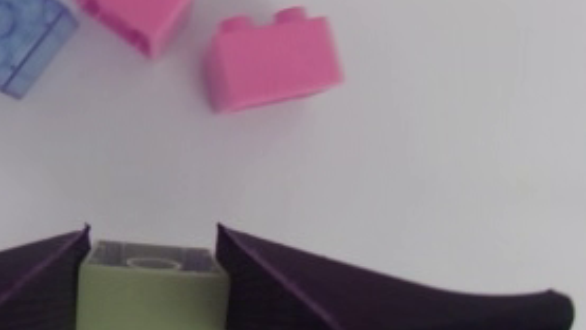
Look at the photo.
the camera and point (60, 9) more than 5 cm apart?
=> yep
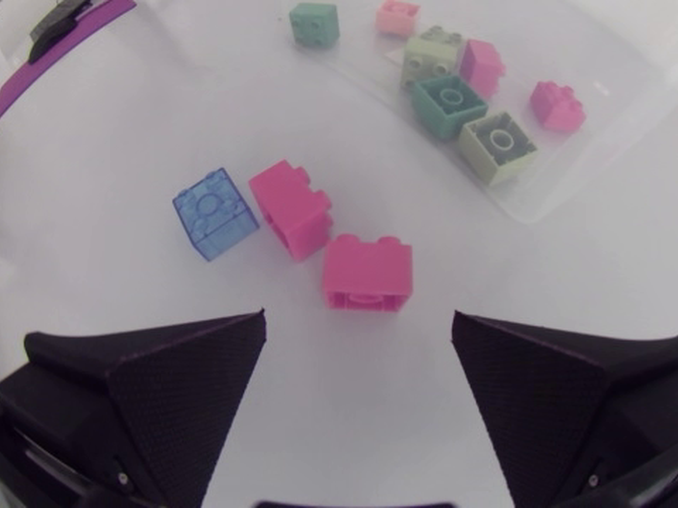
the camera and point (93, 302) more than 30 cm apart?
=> nope
